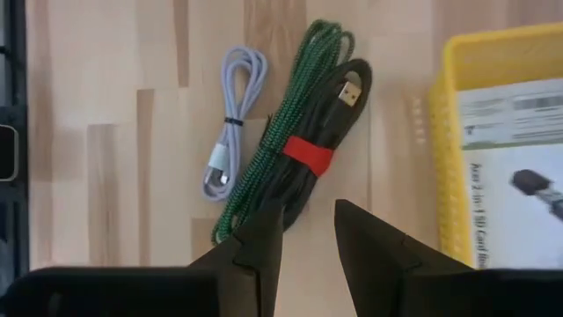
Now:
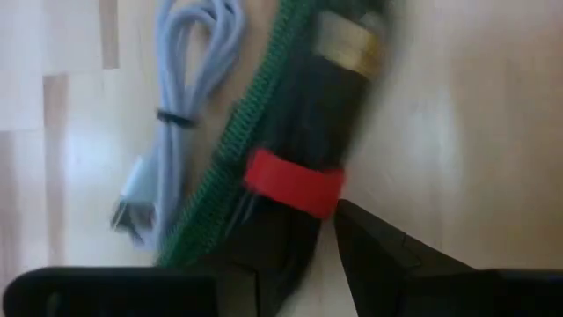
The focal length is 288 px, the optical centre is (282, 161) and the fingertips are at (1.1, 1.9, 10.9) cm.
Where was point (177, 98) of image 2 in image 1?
[236, 109]
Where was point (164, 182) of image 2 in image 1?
[232, 158]
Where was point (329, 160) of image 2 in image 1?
[328, 146]
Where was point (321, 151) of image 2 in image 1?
[325, 141]
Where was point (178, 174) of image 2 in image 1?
[239, 154]
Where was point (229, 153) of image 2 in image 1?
[268, 142]
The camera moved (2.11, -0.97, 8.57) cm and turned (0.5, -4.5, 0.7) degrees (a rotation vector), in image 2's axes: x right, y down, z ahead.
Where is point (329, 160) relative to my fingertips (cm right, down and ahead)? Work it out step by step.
Same point in image 1: (328, 146)
Lens distortion: small, but there's too little parallax to triangulate reliably
Depth ~ 9.6 cm
Right of the camera = (x - centre x) * depth / focal length = (329 - 282) * 9.6 / 288 = 1.6 cm
Down from the camera = (y - centre y) * depth / focal length = (160 - 161) * 9.6 / 288 = 0.0 cm
Offset = (right, down, depth) - fingertips = (1.6, 0.0, 9.6) - (1.1, 1.9, 10.9) = (0.5, -1.9, -1.3) cm
Would the fingertips close on that exact spot? no
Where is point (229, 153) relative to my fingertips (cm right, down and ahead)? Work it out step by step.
Same point in image 1: (268, 142)
Lens distortion: small
Corrected for the turn = (268, 142) rotated by (-0.5, 4.5, -0.7) degrees = (290, 145)
Disparity in x = 290 - 229 = 61 px
Pixels from centre = 290 - 282 = 8 px
Depth = (focal length * move right - pixels from centre * move ahead) / disparity = (288 * 2.11 - 8 * 8.57) / 61 = (607.68 - 68.56) / 61 = 539.12 / 61 = 8.8 cm
Right of the camera = (x - centre x) * depth / focal length = (229 - 282) * 8.8 / 288 = -1.6 cm
Down from the camera = (y - centre y) * depth / focal length = (153 - 161) * 8.8 / 288 = -0.2 cm
Offset = (right, down, depth) - fingertips = (-1.6, -0.2, 8.8) - (1.1, 1.9, 10.9) = (-2.7, -2.1, -2.1) cm
Would the fingertips close on that exact spot? no
